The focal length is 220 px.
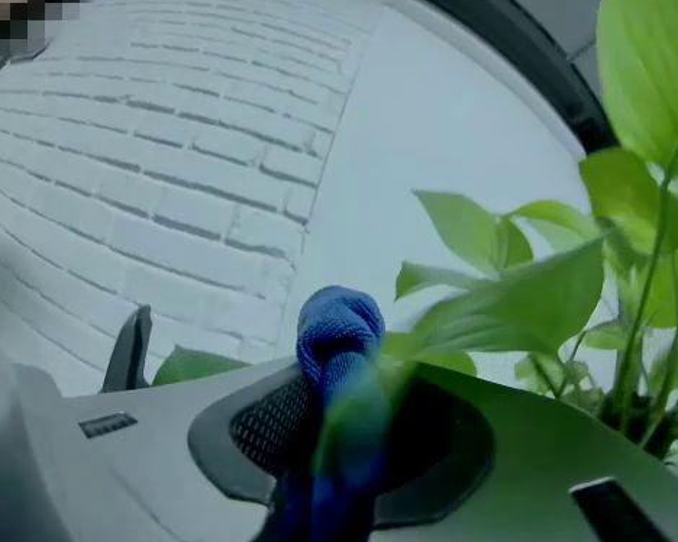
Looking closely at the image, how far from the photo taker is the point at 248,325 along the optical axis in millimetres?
311

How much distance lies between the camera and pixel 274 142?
0.349 metres

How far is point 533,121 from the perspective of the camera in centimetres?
79.2

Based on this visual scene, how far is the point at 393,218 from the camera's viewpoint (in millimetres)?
400

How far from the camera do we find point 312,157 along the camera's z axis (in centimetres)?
36.7

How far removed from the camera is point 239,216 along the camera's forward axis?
1.055ft

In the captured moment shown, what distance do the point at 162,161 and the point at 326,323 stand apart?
41.1cm

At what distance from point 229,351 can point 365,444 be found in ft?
0.943

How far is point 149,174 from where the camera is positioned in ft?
0.922

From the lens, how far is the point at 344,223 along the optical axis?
1.213 feet

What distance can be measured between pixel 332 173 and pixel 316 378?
1.188 feet

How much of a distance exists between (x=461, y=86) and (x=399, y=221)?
700 millimetres

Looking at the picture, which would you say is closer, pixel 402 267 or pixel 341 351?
pixel 341 351

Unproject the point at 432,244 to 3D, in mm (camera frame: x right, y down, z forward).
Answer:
(190, -52, 421)

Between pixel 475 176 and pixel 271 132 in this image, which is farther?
pixel 475 176

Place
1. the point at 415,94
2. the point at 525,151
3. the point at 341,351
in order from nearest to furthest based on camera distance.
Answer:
the point at 341,351 → the point at 415,94 → the point at 525,151

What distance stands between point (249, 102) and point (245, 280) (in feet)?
1.136

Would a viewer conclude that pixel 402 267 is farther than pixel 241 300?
Yes

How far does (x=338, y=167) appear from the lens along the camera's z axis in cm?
37.9

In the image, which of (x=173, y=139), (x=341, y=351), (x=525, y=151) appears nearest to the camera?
(x=341, y=351)

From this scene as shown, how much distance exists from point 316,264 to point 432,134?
45.6cm

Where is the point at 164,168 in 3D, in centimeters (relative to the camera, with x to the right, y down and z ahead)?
(-29.6, -16.3, 28.9)

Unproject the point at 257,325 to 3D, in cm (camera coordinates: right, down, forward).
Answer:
(-12.1, 8.2, 31.5)
